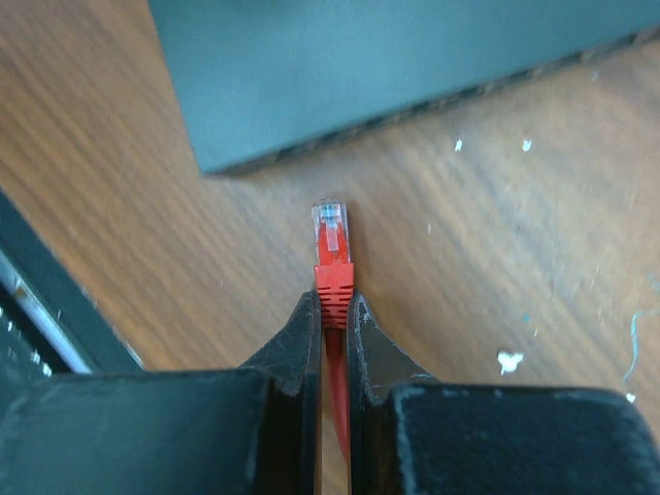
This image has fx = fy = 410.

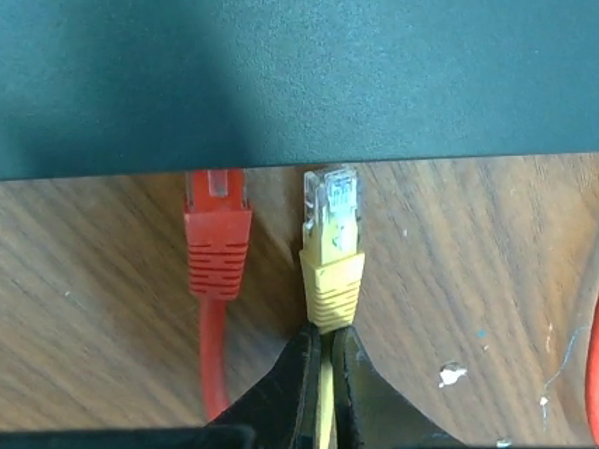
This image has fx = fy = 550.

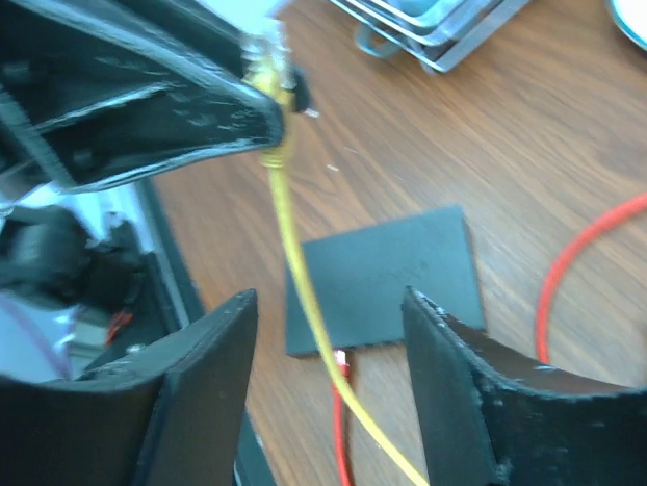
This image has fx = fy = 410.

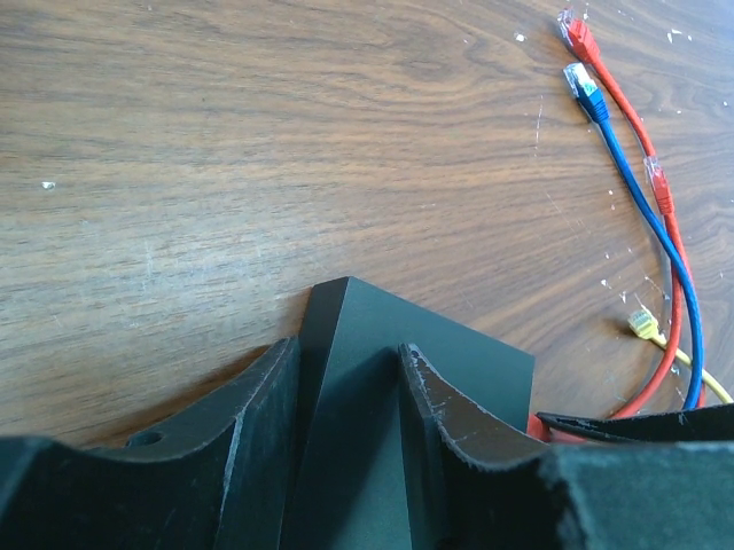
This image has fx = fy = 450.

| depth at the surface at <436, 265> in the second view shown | 14.7 cm |
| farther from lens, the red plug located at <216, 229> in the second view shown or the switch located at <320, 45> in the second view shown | the red plug |
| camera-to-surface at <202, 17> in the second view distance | 8.4 cm |
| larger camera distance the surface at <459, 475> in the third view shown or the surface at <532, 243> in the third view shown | the surface at <532, 243> in the third view shown |
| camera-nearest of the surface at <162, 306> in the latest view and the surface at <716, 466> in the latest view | the surface at <716, 466> in the latest view |
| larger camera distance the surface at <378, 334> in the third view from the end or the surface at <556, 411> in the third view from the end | the surface at <556, 411> in the third view from the end |
